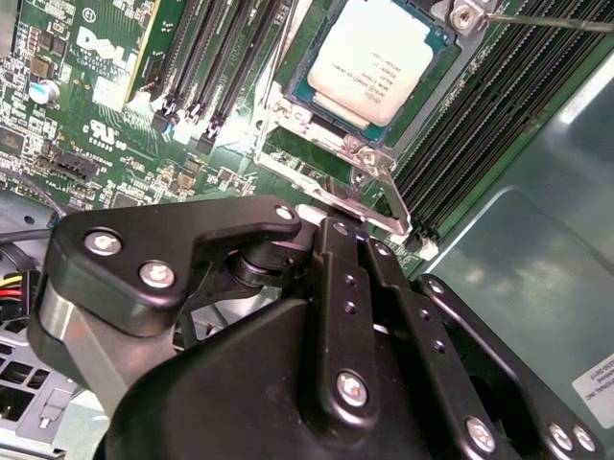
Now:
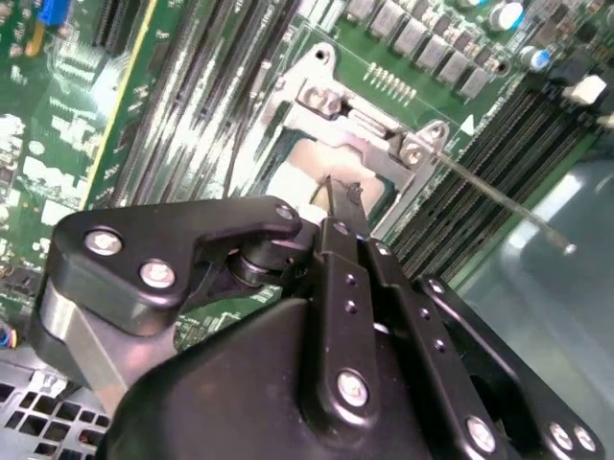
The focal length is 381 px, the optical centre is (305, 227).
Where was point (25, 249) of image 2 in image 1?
[75, 132]
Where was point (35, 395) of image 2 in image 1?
hidden
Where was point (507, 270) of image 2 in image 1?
[554, 149]
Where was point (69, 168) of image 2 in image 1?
[120, 38]
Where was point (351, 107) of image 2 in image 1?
out of view
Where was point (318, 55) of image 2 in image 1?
out of view
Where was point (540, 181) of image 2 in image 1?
[592, 50]
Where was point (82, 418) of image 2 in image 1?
hidden
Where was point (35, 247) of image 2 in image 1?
[85, 130]
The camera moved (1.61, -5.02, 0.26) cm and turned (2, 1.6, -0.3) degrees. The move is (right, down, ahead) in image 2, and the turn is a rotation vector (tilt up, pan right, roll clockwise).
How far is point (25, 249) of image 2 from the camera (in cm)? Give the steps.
Match in image 1: (75, 132)
Lens distortion: small
Corrected for the turn = (75, 132) rotated by (-2, -1.6, 0.3) degrees = (63, 143)
Disparity in y = 143 - 249 = -106 px
Pixels from centre = 143 - 227 = -84 px
Depth = (focal length * move down - pixels from centre * move ahead) / disparity = (381 * (-5.02) - (-84) * 0.26) / (-106) = (-1912.62 - (-21.84)) / (-106) = -1890.78 / (-106) = 17.8 cm
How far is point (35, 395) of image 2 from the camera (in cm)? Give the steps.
Match in image 1: hidden, so can't triangulate
Depth: about 23.1 cm
